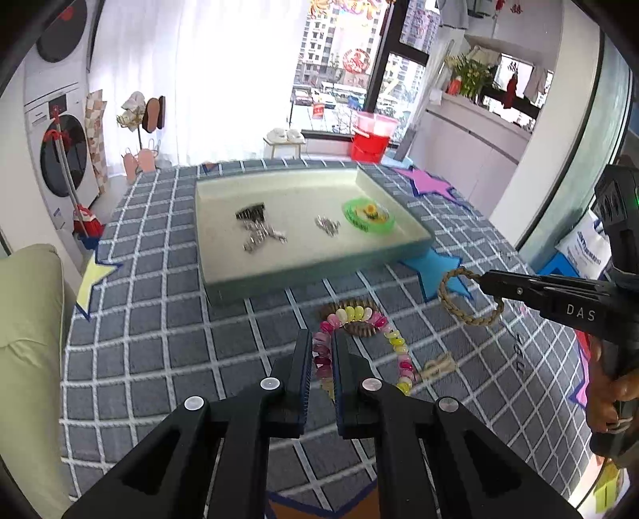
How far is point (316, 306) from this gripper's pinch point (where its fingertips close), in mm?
111

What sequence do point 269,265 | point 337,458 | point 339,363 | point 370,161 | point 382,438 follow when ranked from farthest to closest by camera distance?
point 370,161 > point 269,265 > point 337,458 > point 339,363 > point 382,438

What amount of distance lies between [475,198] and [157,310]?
6.318 ft

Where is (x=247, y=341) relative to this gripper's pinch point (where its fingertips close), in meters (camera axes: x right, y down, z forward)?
(-0.065, 0.025, 0.072)

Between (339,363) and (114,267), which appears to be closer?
(339,363)

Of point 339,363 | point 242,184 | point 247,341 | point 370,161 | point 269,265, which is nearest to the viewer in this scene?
point 339,363

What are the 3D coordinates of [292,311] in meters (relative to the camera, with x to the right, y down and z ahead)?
(-0.029, 0.037, 0.233)

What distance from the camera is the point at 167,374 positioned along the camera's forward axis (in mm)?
164

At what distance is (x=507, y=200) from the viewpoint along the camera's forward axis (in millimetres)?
1136

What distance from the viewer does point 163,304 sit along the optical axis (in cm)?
20.8

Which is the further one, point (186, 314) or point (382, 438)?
point (186, 314)

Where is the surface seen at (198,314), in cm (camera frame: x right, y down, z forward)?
(-11.7, 3.9, 21.0)

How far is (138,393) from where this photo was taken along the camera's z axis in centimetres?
14.4

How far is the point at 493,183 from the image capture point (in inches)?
51.73

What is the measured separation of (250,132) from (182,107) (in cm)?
57.5

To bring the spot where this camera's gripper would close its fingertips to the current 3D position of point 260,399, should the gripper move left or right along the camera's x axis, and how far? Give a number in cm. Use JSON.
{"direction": "left", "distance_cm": 1.9}

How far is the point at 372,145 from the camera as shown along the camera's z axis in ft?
5.830

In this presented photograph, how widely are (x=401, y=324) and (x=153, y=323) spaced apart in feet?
0.816

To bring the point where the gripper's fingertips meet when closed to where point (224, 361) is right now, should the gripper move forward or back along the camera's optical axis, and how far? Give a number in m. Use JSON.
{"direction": "forward", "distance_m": 0.055}

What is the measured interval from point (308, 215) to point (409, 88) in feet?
7.528

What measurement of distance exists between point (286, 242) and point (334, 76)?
201.7 centimetres

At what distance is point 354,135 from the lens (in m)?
1.828

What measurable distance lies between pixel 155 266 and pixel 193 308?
0.269 feet

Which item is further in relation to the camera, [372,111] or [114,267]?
[372,111]

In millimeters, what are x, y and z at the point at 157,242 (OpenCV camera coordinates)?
(-209, -39, 261)

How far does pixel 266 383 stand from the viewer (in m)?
0.076

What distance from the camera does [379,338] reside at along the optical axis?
0.227 meters
